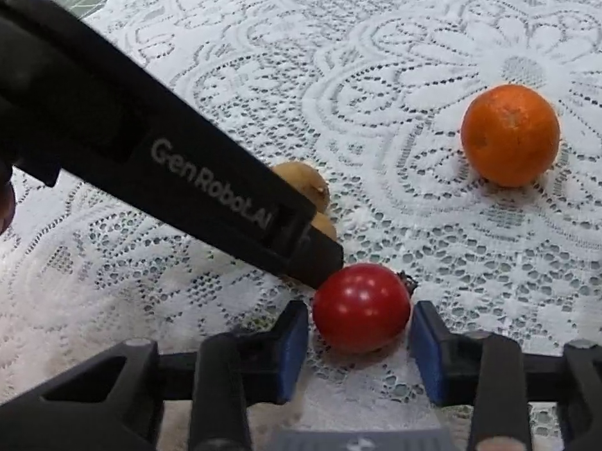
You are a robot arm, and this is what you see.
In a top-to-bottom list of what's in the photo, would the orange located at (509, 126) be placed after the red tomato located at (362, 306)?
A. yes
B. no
B
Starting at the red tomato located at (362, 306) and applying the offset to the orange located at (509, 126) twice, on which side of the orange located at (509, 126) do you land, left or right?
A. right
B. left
A
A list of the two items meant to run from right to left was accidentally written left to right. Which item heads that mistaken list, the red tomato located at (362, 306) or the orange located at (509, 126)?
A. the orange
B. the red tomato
B
